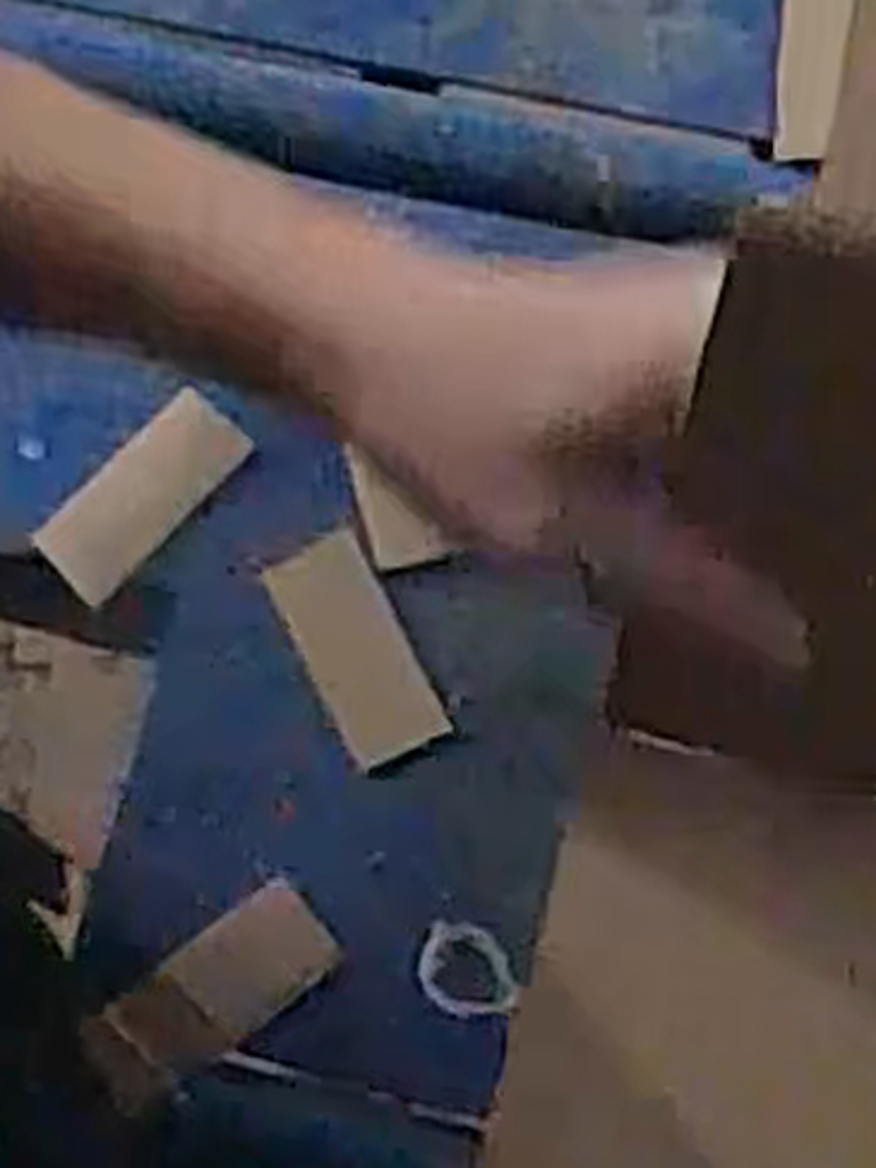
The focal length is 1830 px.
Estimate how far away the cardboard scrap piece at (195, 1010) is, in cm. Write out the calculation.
Edge pixels: (101, 1083), (317, 914)
Real span ≈ 8.9 cm
Apparent span = √((317 - 101)² + (1083 - 914)²) = 274 px
Depth = focal length × real span / apparent span = 1830 × 8.9 / 274 = 59.4 cm
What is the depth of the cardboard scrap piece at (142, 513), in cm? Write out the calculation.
Edge pixels: (60, 580), (228, 414)
Real span ≈ 8.4 cm
Apparent span = √((228 - 60)² + (580 - 414)²) = 236 px
Depth = focal length × real span / apparent span = 1830 × 8.4 / 236 = 65.1 cm
